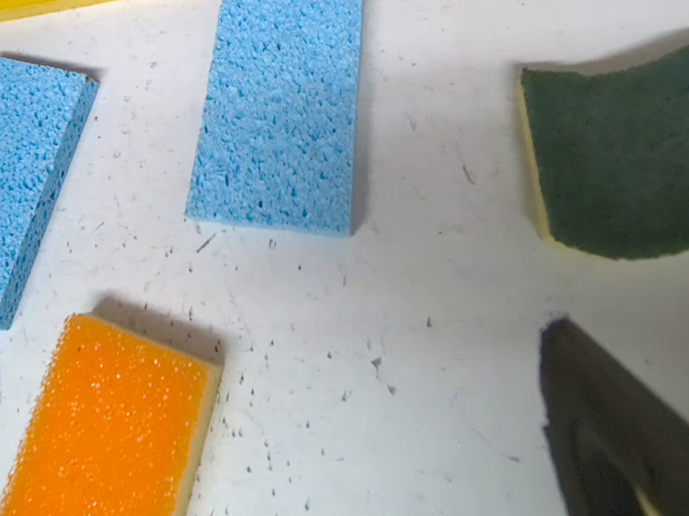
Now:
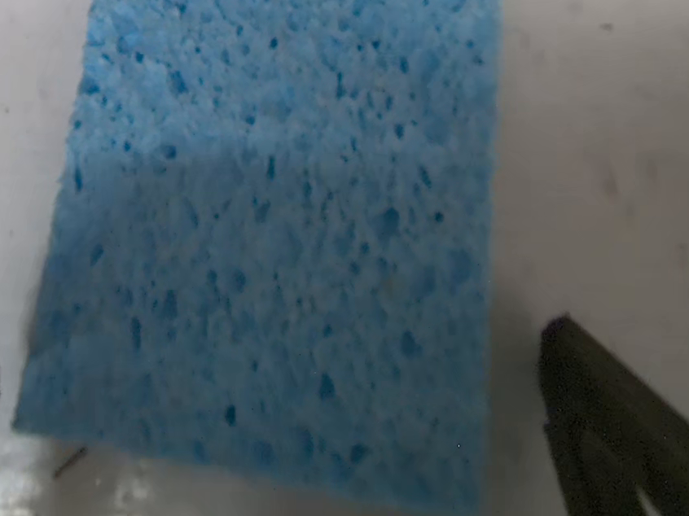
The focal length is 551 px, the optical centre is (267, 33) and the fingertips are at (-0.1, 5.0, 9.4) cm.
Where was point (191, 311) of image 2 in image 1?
[245, 171]
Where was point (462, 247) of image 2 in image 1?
[342, 141]
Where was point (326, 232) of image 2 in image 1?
[292, 141]
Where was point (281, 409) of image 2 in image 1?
[277, 201]
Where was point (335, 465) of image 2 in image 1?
[297, 218]
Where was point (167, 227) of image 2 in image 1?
[235, 144]
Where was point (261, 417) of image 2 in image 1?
[270, 204]
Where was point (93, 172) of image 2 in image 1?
[211, 126]
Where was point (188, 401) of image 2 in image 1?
[245, 201]
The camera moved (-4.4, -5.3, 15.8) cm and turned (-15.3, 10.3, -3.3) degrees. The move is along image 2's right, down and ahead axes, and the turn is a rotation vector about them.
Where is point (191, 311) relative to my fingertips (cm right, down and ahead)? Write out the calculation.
Same point in image 1: (245, 171)
Lens distortion: small
With the camera's turn undone = (245, 171) rotated by (15.3, -10.3, 3.3) degrees = (142, 18)
Parallax in y = 18 − 311 = -293 px
Pixels from centre = 18 − 33 = -15 px
Depth = (focal length × move down − pixels from centre × move ahead) ÷ parallax = (551 × (-5.3) − (-15) × 15.8) ÷ (-293) = (-2920.3 − (-237)) ÷ (-293) = -2683.3 ÷ (-293) = 9.2 cm
Right of the camera ≈ -1.3 cm
Down from the camera ≈ 4.3 cm
Offset = (right, down, depth) − fingertips = (-1.3, 4.3, 9.2) − (-0.1, 5.0, 9.4) = (-1.2, -0.7, -0.2) cm
Is that point where the fingertips would close? yes
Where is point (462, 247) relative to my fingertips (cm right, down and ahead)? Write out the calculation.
Same point in image 1: (342, 141)
Lens distortion: small
With the camera's turn undone = (342, 141) rotated by (15.3, -10.3, 3.3) degrees = (240, -7)
Parallax in y = -7 − 247 = -254 px
Pixels from centre = -7 − 33 = -40 px
Depth = (focal length × move down − pixels from centre × move ahead) ÷ parallax = (551 × (-5.3) − (-40) × 15.8) ÷ (-254) = (-2920.3 − (-632)) ÷ (-254) = -2288.3 ÷ (-254) = 9.0 cm
Right of the camera ≈ 3.2 cm
Down from the camera ≈ 3.3 cm
Offset = (right, down, depth) − fingertips = (3.2, 3.3, 9.0) − (-0.1, 5.0, 9.4) = (3.3, -1.7, -0.4) cm
Is that point where the fingertips would close? maybe
